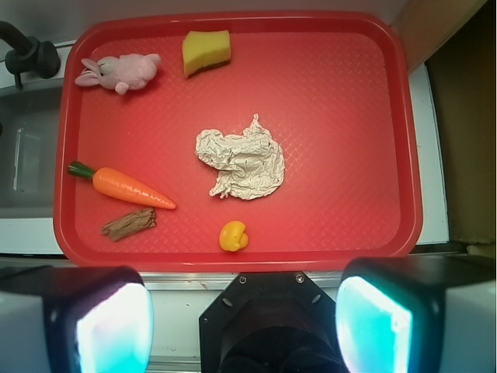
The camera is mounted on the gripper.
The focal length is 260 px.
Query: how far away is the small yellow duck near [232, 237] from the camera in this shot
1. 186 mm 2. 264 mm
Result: 2. 264 mm
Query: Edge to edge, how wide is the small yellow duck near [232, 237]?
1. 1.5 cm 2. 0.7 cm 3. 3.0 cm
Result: 3. 3.0 cm
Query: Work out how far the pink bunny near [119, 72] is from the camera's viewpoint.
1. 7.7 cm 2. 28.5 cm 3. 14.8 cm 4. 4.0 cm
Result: 2. 28.5 cm
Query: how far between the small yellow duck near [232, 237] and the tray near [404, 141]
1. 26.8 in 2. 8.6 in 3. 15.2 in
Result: 2. 8.6 in
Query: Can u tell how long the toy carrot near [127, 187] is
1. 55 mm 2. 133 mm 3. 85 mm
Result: 2. 133 mm
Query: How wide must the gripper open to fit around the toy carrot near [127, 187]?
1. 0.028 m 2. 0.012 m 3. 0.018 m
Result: 1. 0.028 m
